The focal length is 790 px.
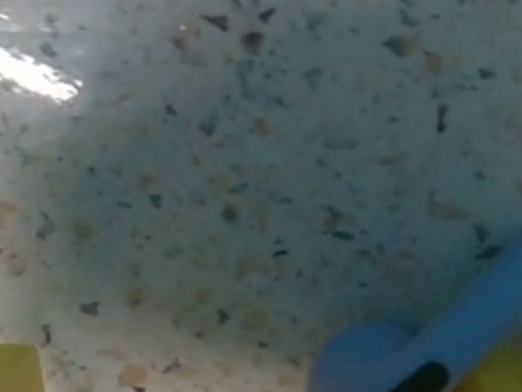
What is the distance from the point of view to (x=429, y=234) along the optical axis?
8.8 cm

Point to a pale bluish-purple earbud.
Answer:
(427, 349)

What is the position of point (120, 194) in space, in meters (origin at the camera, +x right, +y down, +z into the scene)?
(-0.017, 0.000, 0.093)

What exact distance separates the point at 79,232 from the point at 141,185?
11mm

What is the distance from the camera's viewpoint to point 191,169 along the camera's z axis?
9.0 centimetres

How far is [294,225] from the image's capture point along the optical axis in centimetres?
9.1

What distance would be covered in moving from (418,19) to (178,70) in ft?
0.086

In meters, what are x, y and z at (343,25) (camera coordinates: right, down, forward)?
(0.008, -0.018, 0.080)

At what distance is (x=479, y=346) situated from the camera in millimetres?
86

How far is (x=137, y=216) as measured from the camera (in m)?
0.094

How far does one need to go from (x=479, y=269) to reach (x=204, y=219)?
31 millimetres

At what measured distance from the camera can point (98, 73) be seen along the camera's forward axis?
0.086 metres

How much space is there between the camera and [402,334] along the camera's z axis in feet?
0.303

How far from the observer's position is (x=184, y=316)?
0.099m

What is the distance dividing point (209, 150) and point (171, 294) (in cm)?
2.0
